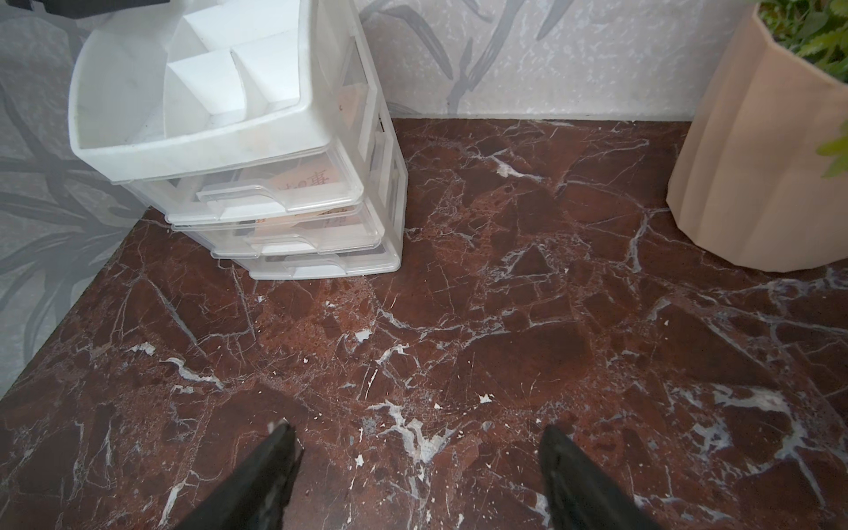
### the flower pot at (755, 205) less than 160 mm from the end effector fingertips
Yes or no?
no

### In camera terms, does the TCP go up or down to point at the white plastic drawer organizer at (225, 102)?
up

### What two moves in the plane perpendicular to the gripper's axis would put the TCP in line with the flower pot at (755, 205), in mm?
right by 282, then up by 20

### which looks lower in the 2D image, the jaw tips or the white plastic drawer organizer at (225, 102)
the jaw tips

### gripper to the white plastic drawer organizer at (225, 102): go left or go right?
left

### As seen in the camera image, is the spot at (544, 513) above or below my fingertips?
below

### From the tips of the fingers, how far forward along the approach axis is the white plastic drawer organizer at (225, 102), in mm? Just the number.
287

